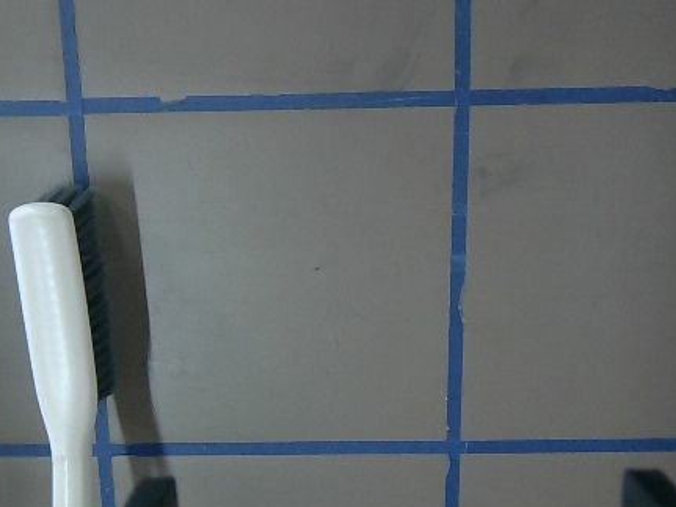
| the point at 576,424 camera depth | 50.0 cm. |
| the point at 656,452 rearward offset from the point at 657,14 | 7.4 cm. |
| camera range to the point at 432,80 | 44.4 cm. |
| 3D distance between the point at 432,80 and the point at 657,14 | 14.1 cm. |
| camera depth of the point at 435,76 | 44.3 cm. |
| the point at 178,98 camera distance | 45.1 cm. |
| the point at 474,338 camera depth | 48.7 cm. |
